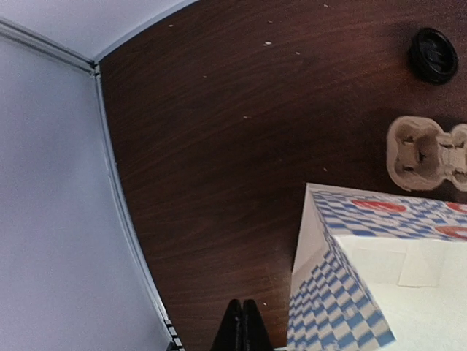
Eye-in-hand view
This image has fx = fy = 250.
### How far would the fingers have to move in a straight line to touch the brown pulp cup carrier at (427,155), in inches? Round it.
15 inches

